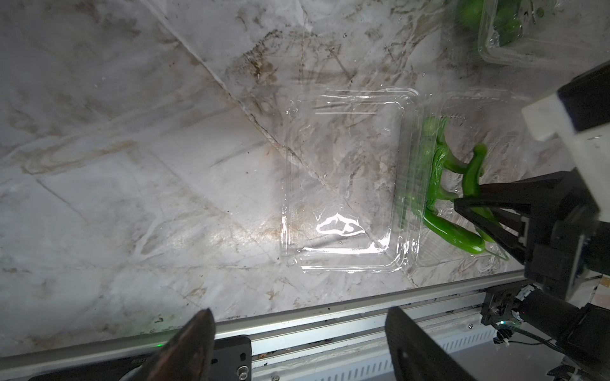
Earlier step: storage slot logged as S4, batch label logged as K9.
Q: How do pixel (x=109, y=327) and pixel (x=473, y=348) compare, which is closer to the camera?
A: Pixel (x=109, y=327)
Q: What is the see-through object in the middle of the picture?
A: A clear plastic container
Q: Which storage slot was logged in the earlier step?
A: The storage slot logged was S4.
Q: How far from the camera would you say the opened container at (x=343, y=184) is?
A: 243mm
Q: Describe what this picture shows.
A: A robot gripper reaches in from the right toward green peppers in a clear plastic container on a marble-patterned surface, with another clear container at the top right.
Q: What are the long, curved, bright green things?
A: They are green peppers.
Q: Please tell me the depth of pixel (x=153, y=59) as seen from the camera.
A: 167mm
